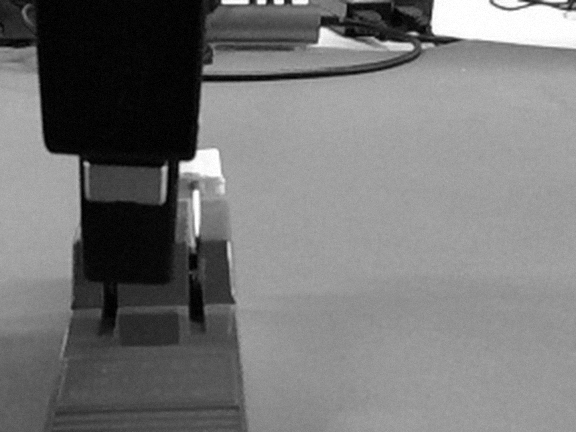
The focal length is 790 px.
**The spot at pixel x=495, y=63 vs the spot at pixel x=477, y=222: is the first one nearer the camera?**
no

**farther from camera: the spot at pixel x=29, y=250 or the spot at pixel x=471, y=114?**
the spot at pixel x=471, y=114

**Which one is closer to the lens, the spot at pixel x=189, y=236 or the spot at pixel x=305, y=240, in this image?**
the spot at pixel x=189, y=236

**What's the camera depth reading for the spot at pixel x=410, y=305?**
0.266 metres

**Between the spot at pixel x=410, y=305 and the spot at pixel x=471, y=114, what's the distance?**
0.237 metres

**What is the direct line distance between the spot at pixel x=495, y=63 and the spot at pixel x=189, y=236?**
0.448 metres

